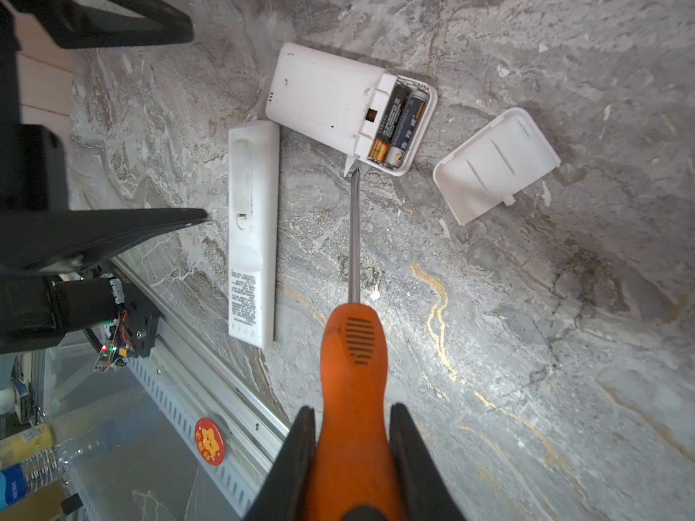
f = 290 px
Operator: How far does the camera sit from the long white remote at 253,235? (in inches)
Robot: 9.6 inches.
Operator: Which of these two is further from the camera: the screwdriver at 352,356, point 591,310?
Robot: Point 591,310.
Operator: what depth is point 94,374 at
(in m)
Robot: 0.497 meters.
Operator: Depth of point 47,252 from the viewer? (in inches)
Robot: 4.5 inches.
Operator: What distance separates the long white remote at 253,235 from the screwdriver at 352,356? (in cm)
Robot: 18.2 centimeters.
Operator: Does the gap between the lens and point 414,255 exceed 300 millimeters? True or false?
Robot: False.
